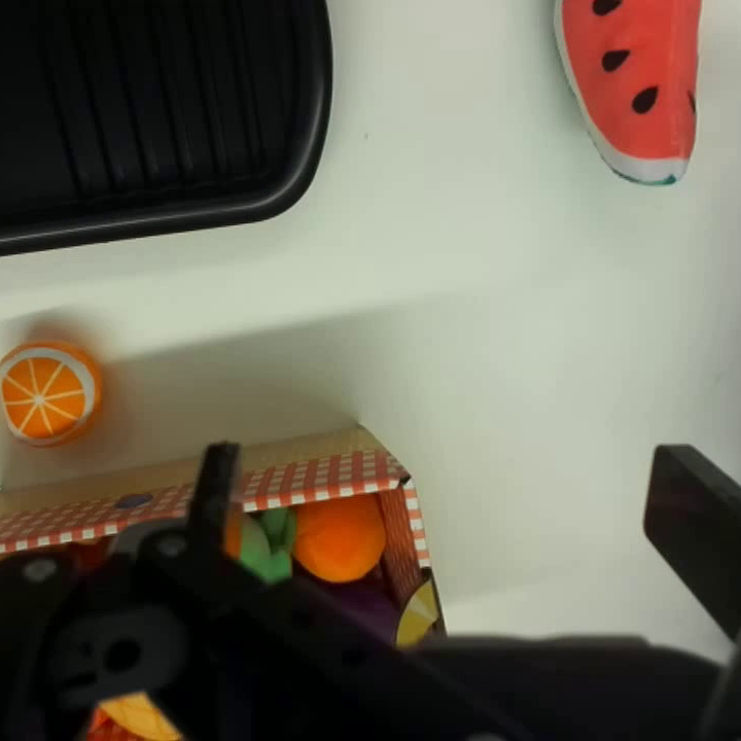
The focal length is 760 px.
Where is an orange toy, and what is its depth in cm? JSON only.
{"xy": [47, 377], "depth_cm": 37.5}
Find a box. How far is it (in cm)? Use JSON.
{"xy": [326, 466], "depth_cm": 35.3}
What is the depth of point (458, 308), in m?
0.390
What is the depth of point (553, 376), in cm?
40.4
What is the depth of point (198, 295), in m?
0.393
